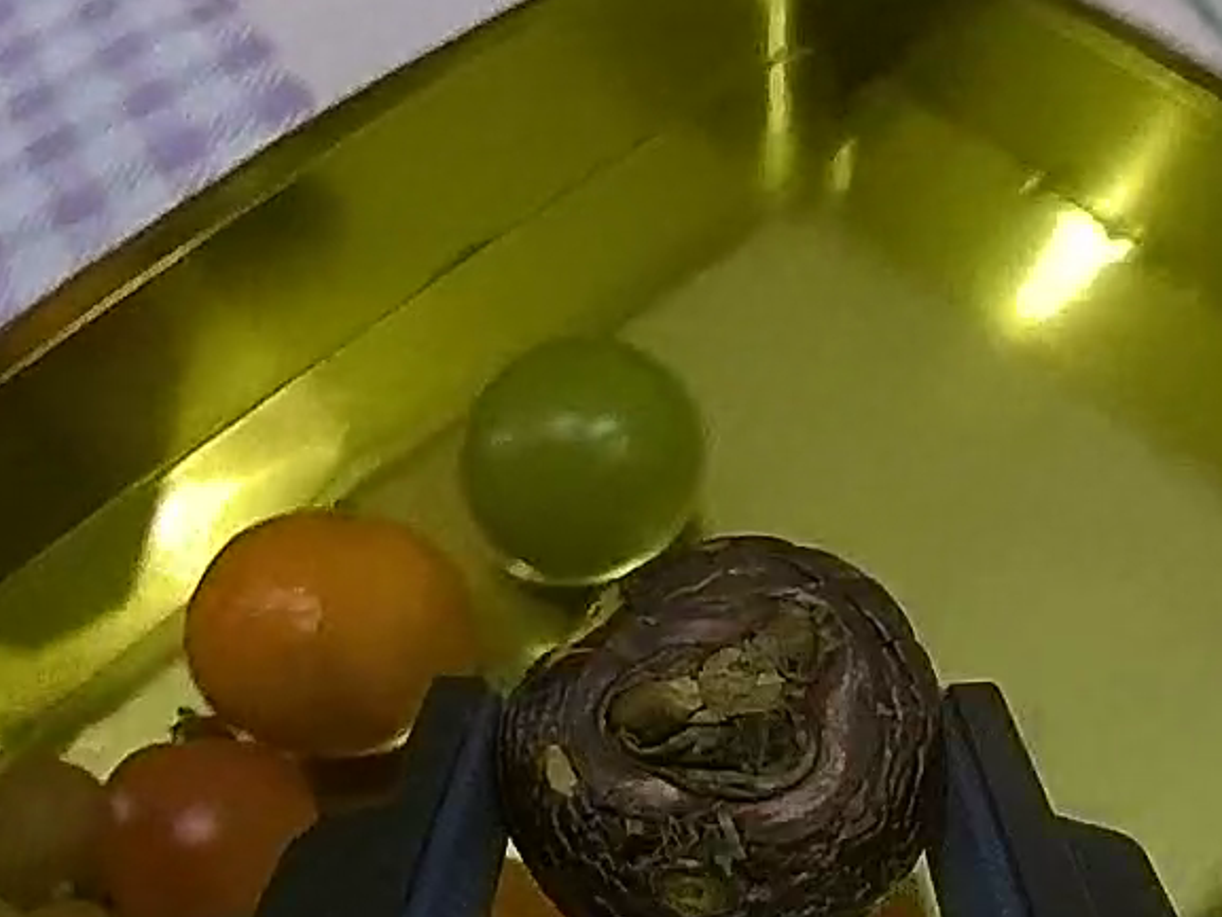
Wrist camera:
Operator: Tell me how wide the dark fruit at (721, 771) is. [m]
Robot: 0.039 m
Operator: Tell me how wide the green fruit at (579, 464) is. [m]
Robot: 0.035 m
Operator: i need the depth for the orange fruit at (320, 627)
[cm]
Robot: 16.4 cm
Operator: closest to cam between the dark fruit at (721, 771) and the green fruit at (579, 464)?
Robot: the dark fruit
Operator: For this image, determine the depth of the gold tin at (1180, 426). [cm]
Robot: 21.6 cm
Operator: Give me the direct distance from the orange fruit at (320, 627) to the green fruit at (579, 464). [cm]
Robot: 4.3 cm
